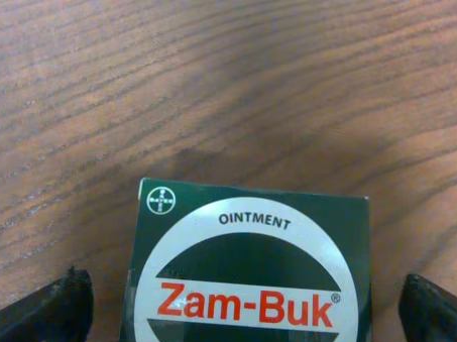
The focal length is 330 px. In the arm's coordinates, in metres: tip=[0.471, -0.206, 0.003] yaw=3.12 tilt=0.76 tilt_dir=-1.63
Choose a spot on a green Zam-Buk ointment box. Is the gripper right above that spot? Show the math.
Green Zam-Buk ointment box: pixel (249, 291)
Spot straight below the gripper: (244, 300)
Gap right in the picture ≈ 0.001 m
Gap up in the picture ≈ 0.003 m
Picture right, in the arm's axes = (cos(yaw), sin(yaw)) = (cos(3.12), sin(3.12)) = (-1.000, 0.022)
Picture up, in the arm's axes = (-sin(yaw), cos(yaw)) = (-0.022, -1.000)
Move = gap right * picture right + gap up * picture up = 0.001 * (-1.000, 0.022) + 0.003 * (-0.022, -1.000) = (-0.001, -0.003) m
Goal = tip + move = (0.471, -0.206) + (-0.001, -0.003) = (0.470, -0.209) m
Distance to move = sqrt((-0.001)^2 + (-0.003)^2) = 0.003 m
Lined up (within 0.02 m)? 0.003 < 0.02, so yes
